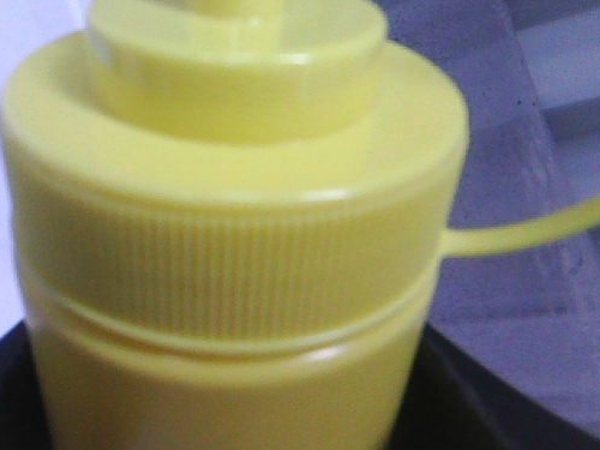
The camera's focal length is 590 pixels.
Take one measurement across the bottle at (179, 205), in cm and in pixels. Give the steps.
Actual size ≈ 7.1 cm
Endpoints: (22, 65), (399, 401)
Apparent size = √((399 - 22)² + (401 - 65)²) = 505 px
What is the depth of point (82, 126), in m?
0.069
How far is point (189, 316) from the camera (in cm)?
6.5
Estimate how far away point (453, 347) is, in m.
0.090
